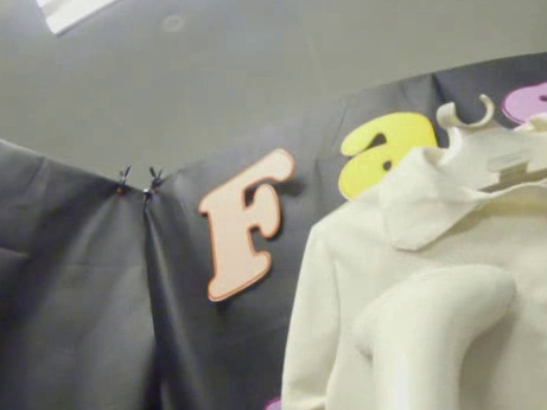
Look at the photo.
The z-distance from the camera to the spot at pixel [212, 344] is 73.8 centimeters.
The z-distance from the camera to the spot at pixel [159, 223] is 105.8 centimeters.
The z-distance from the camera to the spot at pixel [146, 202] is 113.7 centimeters.
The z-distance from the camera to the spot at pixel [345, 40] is 185.3 centimeters.
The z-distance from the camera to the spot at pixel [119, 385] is 65.8 centimeters.
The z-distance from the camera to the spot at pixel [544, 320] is 19.1 centimeters.
